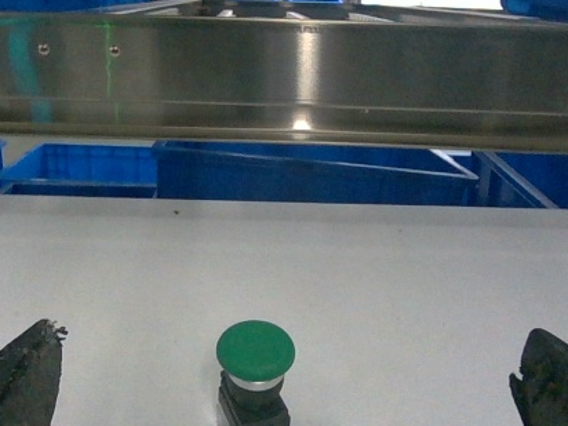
Depth reading at the spot at pixel <265, 348>? Answer in a sentence.
=> The distance from the camera to the spot at pixel <265, 348> is 0.26 m.
Not the pixel distance, the real one: how far is the spot at pixel <139, 299> from the spot at pixel <265, 348>? Answer in a sentence.
=> The straight-line distance between the spot at pixel <139, 299> and the spot at pixel <265, 348> is 0.17 m.
What depth would a depth sensor at the camera report for the spot at pixel <24, 326>? Answer in a sentence.
=> The spot at pixel <24, 326> is at a depth of 0.37 m.
In terms of distance to the camera, which is greater: the spot at pixel <76, 248> or the spot at pixel <2, 305>? Answer in a sentence.
=> Of the spot at pixel <76, 248> and the spot at pixel <2, 305>, the camera is farther from the spot at pixel <76, 248>.
